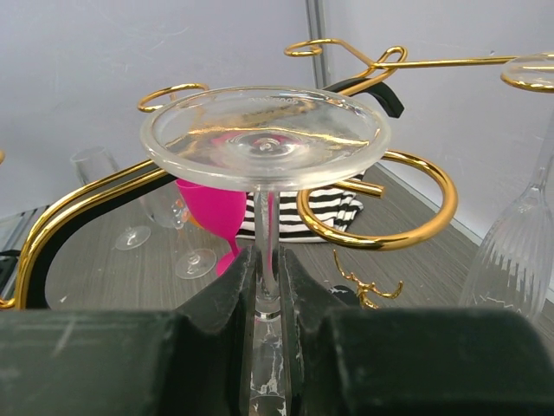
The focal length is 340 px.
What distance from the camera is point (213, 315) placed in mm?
74

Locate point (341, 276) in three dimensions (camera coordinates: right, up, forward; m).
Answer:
(0.094, -0.087, 0.465)

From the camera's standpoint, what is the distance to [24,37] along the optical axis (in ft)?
2.15

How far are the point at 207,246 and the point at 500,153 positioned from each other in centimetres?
44.3

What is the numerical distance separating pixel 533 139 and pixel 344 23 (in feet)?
1.49

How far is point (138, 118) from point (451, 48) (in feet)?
2.12

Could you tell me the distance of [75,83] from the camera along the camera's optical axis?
718 mm

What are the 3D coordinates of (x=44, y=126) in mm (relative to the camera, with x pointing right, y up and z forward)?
(-503, 189, 743)

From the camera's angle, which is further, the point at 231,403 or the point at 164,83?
the point at 164,83

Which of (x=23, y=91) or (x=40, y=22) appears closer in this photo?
(x=40, y=22)

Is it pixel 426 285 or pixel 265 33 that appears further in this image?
pixel 265 33

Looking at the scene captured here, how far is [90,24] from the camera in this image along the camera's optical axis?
26.52 inches

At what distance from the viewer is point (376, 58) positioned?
603 millimetres

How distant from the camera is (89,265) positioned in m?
0.60

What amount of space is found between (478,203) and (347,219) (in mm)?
185

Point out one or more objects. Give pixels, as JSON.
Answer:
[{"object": "ribbed clear glass", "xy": [519, 235]}, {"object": "clear wine glass", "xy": [264, 139]}]

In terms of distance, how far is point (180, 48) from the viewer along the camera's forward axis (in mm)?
736

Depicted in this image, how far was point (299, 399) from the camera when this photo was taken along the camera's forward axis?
0.06m
